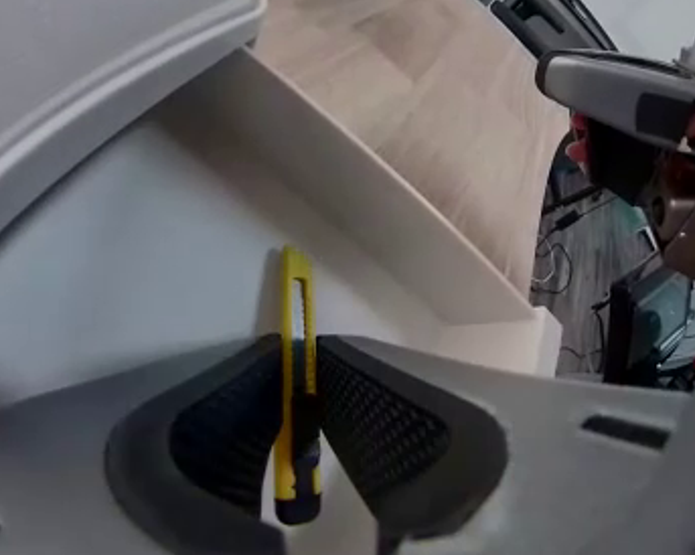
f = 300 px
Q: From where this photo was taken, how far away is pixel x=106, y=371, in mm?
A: The camera is separated from pixel x=106, y=371 by 92mm.
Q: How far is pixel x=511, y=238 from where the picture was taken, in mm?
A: From the lens, pixel x=511, y=238 is about 244mm away.
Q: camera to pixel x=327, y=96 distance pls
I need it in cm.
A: The depth of pixel x=327, y=96 is 17.8cm.
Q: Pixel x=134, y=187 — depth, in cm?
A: In camera coordinates, pixel x=134, y=187 has a depth of 10.1cm.
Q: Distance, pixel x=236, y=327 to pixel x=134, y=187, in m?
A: A string stretched from pixel x=236, y=327 to pixel x=134, y=187 would measure 0.071m.
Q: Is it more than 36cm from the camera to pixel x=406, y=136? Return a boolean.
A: false
